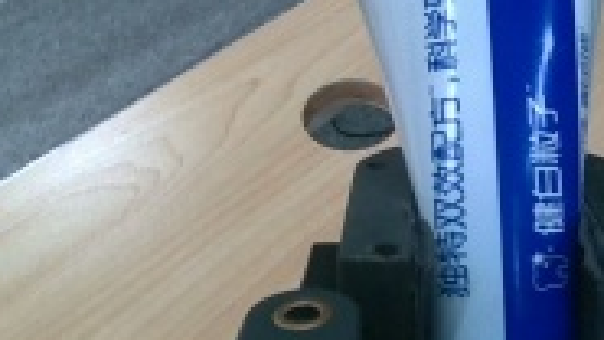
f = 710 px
Please report the distance between the lens and point column 207, row 14. Close to 141.5 cm.
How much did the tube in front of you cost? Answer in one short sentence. I can't tell its price from the photo.
Estimate the distance from the camera to the tube at column 501, row 102. About 8.6 cm from the camera.
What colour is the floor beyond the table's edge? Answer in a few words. Grey.
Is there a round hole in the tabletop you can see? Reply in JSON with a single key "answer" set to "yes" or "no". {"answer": "yes"}
